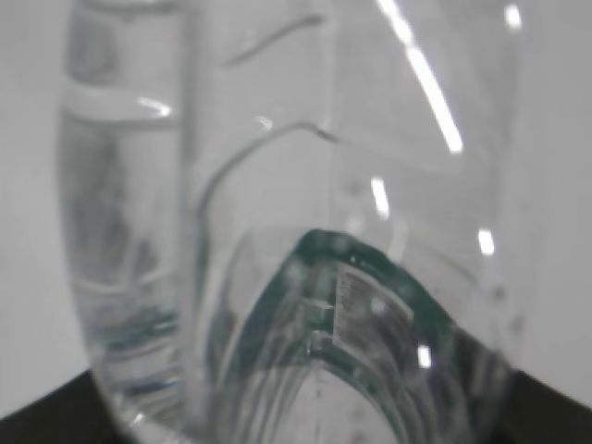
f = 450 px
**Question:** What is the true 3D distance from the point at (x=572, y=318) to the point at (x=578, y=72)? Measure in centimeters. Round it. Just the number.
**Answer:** 16

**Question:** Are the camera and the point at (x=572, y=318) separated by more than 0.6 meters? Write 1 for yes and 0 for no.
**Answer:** 0

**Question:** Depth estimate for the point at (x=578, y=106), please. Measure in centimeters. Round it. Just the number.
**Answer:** 29

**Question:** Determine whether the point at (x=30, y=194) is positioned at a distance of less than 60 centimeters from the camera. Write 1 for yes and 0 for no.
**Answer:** 1

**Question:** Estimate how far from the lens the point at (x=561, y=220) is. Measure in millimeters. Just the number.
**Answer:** 296

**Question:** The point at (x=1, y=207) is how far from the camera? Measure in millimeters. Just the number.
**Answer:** 265

